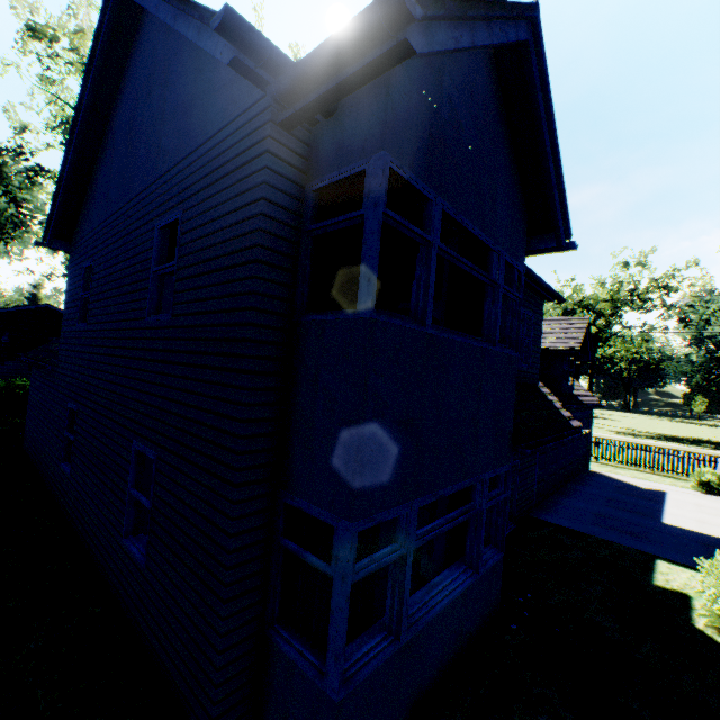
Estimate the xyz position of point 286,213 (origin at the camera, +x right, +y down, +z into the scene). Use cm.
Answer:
(-82, -163, 399)

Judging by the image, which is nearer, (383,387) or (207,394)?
(383,387)

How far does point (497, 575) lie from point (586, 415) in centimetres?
1452

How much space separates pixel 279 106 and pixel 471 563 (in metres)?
6.49

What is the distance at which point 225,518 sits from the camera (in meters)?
3.75

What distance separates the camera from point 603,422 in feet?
158

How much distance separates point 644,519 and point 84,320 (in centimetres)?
1756

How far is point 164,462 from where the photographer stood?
487cm

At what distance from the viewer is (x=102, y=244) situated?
808 centimetres

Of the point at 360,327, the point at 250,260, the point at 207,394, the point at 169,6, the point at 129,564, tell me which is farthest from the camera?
the point at 129,564

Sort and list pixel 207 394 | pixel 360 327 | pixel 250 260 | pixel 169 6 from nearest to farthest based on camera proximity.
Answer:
pixel 360 327, pixel 250 260, pixel 207 394, pixel 169 6

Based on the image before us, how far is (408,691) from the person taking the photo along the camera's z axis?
4.17 meters

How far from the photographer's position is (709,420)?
78.4 meters

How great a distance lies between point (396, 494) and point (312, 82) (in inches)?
159

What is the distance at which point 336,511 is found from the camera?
3.45m

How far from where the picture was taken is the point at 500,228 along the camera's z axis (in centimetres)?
558

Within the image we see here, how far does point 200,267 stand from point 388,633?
16.3 feet

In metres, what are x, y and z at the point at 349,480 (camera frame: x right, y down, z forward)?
(-0.10, 1.13, 3.37)

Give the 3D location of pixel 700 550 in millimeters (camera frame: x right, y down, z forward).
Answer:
(9062, 5078, 9586)

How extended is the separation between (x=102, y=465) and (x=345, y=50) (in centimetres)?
752

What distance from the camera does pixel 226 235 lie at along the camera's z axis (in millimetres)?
4230

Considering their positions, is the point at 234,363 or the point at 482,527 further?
the point at 482,527

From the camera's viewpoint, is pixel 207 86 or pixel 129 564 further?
pixel 129 564
